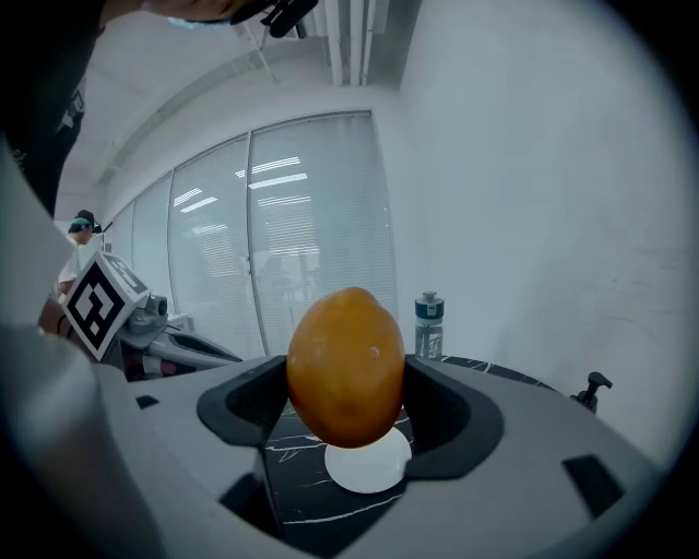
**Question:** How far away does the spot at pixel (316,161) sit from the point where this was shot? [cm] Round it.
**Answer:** Depth: 111 cm.

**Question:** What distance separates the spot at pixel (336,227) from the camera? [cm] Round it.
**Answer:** It's about 115 cm away.

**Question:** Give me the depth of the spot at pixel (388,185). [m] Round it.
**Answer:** It's 1.09 m away.

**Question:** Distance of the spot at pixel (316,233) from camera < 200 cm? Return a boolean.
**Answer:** True

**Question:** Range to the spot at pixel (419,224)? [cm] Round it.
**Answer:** 110 cm from the camera.

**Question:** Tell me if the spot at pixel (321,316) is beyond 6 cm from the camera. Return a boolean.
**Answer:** True

